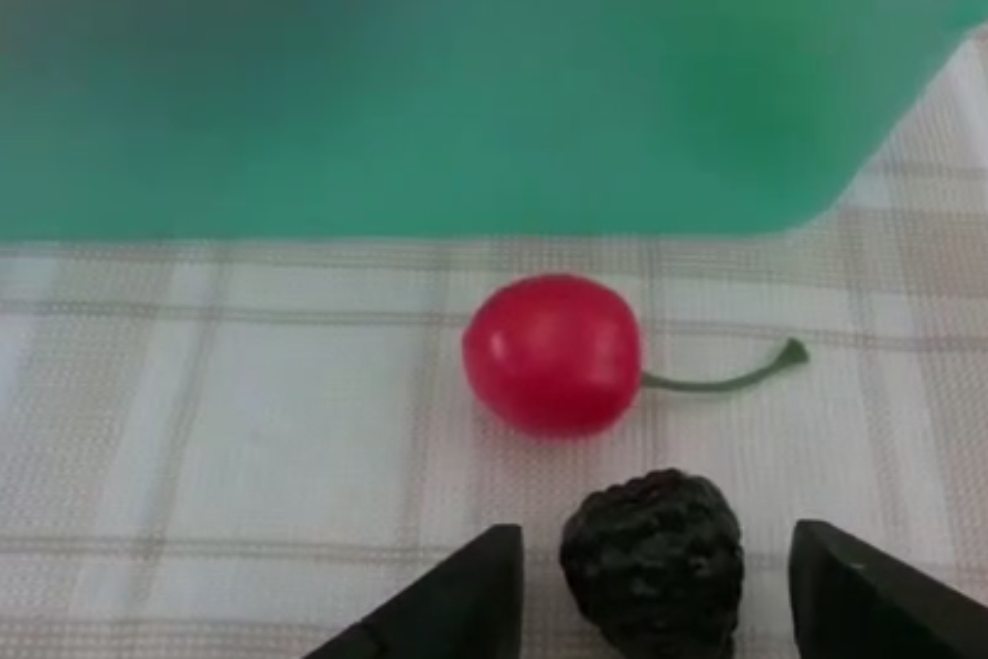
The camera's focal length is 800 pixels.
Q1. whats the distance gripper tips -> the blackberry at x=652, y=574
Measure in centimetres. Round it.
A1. Approximately 1 centimeter

